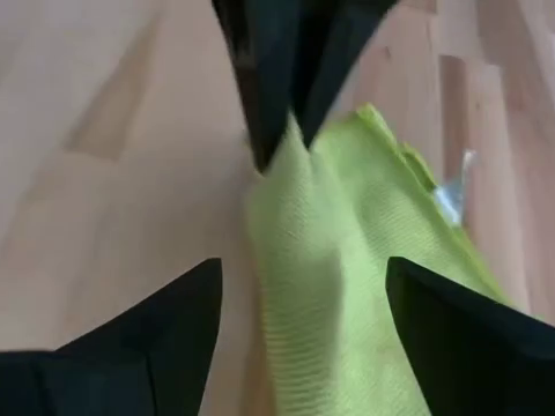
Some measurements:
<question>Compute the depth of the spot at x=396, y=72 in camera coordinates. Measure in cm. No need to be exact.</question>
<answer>25</answer>
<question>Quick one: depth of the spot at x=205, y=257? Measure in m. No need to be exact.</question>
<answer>0.18</answer>
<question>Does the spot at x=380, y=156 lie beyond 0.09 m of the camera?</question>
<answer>Yes.</answer>
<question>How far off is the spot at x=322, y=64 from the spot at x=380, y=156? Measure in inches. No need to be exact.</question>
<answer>4</answer>
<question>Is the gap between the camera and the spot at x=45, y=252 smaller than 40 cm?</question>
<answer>Yes.</answer>
